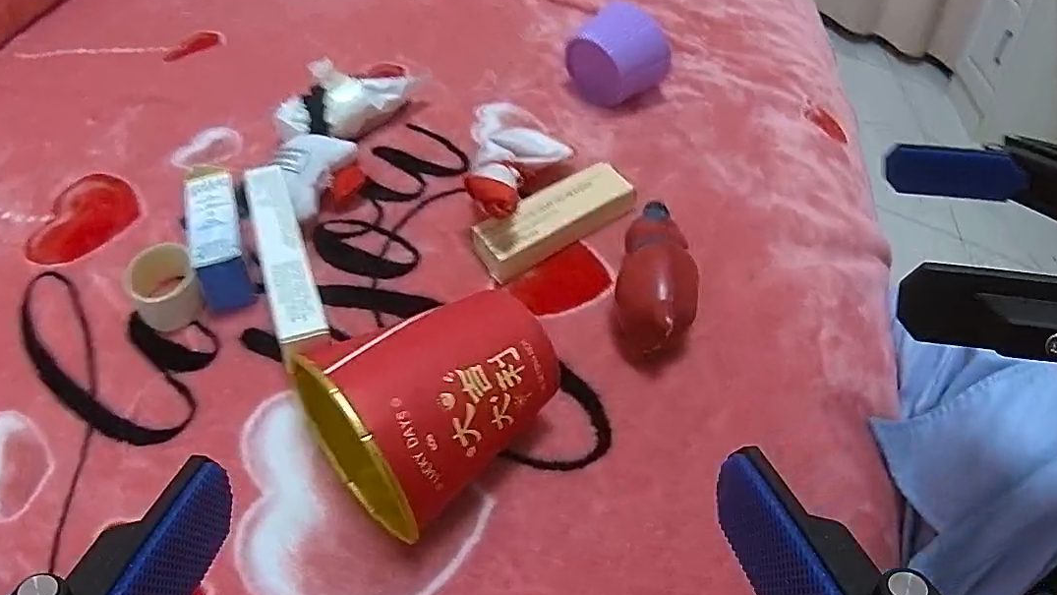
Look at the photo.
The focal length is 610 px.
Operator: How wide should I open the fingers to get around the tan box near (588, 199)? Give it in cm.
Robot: About 3.2 cm across.
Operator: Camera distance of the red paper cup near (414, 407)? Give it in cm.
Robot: Depth: 18.8 cm.
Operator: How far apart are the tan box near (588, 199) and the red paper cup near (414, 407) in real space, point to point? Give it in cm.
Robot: They're about 17.2 cm apart.
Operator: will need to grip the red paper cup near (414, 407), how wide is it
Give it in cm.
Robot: It's about 6.0 cm across.
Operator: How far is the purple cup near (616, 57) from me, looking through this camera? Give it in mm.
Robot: Depth: 357 mm.
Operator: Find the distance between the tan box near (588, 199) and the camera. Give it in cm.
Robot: 31.3 cm or so.
